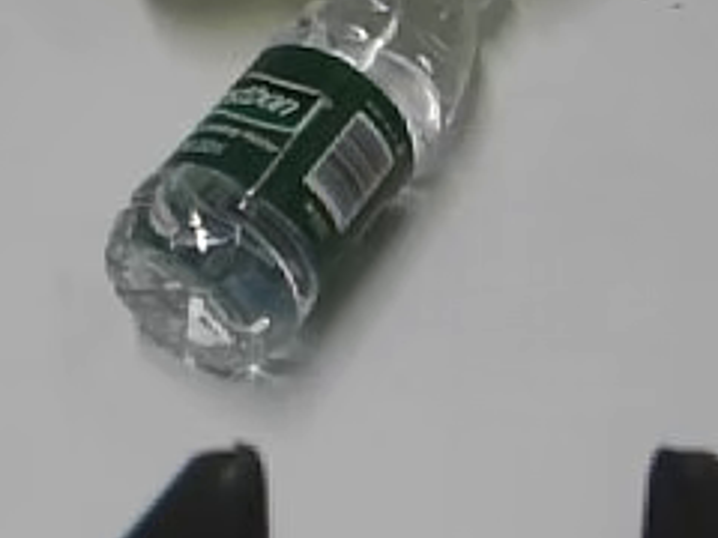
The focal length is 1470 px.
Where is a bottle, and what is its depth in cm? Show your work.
Position in the image: (225, 243)
Endpoints: (245, 74), (401, 191)
Size in pixels = √((401 − 245)² + (191 − 74)²) = 195 px
Physical size ≈ 5.5 cm
Depth = focal length × physical size / size in pixels = 1470 × 5.5 / 195 = 41.5 cm
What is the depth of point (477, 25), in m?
0.476
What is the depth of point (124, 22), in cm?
51.8
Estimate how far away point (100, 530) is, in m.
0.385
